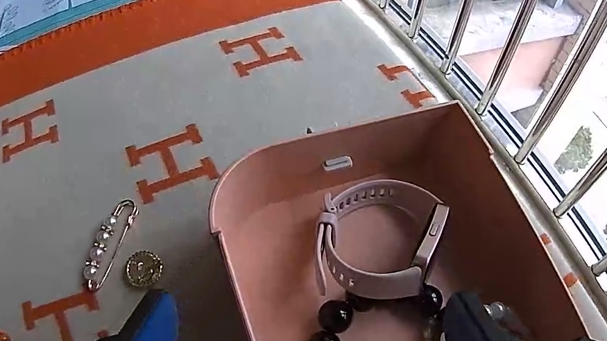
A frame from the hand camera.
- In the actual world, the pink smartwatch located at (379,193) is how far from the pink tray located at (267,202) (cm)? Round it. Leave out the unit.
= 6
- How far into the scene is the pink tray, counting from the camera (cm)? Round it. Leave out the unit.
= 21
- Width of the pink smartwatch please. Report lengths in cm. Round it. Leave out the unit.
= 5
